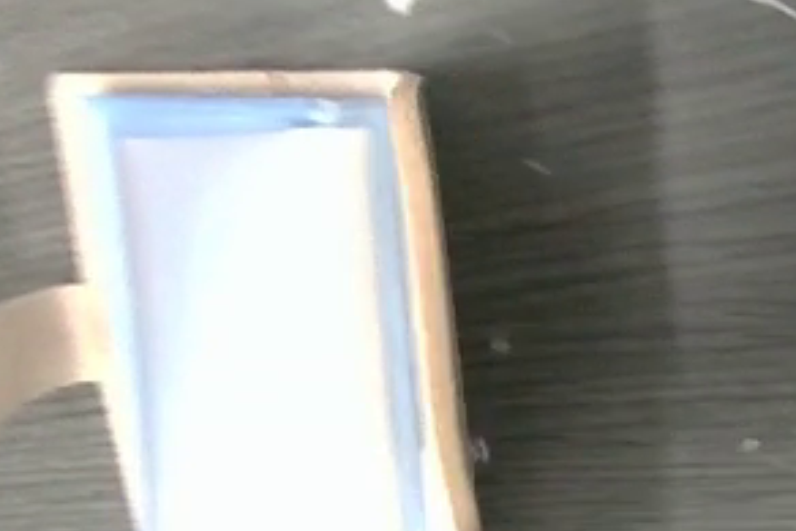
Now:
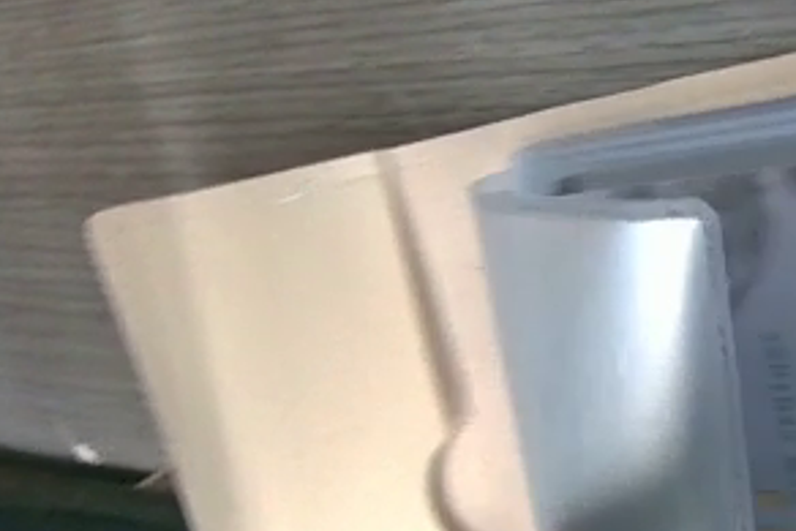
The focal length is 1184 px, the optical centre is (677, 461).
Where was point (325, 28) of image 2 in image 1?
out of view
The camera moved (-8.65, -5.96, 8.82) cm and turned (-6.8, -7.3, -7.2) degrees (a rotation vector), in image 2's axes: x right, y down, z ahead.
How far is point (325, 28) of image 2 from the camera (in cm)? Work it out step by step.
Match in image 1: out of view, so can't triangulate
Estimated depth ≈ 18.3 cm
